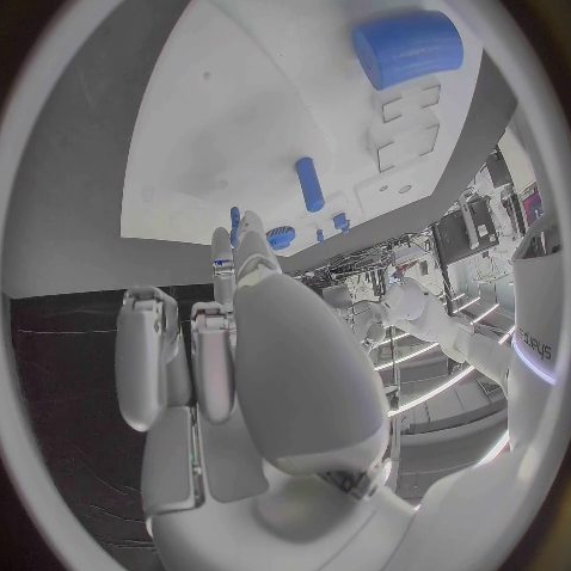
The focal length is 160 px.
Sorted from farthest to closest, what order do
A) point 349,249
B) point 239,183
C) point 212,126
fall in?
point 349,249 > point 239,183 > point 212,126

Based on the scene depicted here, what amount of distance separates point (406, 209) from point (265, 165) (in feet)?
1.216

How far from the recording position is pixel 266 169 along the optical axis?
14.1cm

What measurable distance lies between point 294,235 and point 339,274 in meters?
0.607

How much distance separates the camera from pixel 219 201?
0.163m

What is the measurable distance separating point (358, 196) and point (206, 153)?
21.3 cm

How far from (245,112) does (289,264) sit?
0.517 meters

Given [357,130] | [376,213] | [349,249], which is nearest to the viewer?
[357,130]

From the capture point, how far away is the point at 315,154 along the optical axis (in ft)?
0.449

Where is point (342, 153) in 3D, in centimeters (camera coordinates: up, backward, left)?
(10.9, -13.9, -5.9)

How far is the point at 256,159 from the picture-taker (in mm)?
127

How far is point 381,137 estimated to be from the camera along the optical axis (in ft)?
0.353

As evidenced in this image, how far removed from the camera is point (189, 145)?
0.090 m

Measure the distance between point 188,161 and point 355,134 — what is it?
149mm

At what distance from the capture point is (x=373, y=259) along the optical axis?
0.729 m

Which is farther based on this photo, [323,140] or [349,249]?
[349,249]

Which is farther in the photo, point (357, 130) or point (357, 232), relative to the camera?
point (357, 232)

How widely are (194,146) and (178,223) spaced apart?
107 mm

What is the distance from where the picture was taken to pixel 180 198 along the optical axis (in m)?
0.136

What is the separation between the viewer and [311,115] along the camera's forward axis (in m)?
0.097

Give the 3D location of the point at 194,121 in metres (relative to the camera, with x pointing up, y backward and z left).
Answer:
(0.088, -0.076, 0.060)

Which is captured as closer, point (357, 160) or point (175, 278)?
point (357, 160)

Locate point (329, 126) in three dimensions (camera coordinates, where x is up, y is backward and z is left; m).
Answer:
(0.107, -0.107, -0.037)
